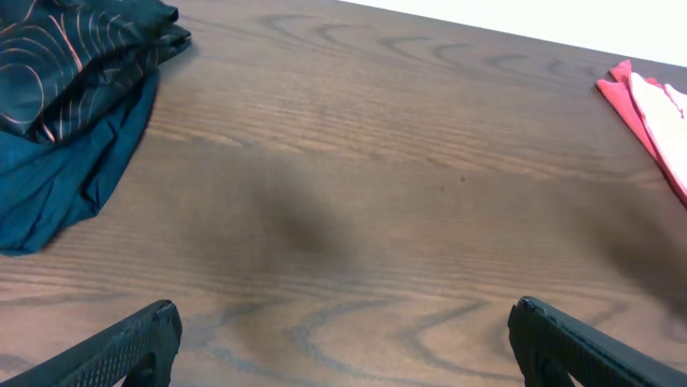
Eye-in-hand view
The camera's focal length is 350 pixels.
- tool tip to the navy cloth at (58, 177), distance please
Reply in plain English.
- approx 35.1 cm
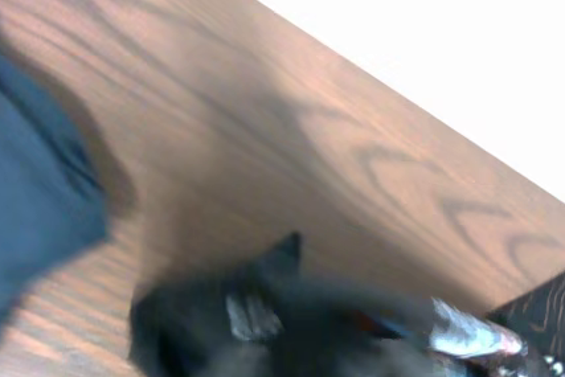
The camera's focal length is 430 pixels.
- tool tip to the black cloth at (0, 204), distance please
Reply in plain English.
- approx 20.0 cm
